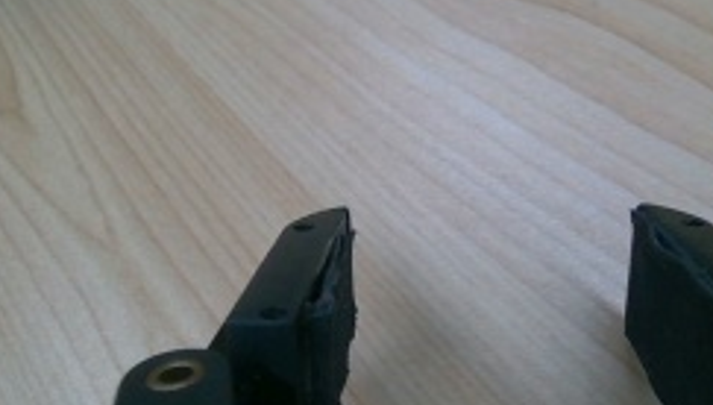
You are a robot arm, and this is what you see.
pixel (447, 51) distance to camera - 14.9cm.
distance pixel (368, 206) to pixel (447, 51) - 4.5cm.
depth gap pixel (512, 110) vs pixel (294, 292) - 6.1cm.
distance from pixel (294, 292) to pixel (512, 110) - 7.9cm.
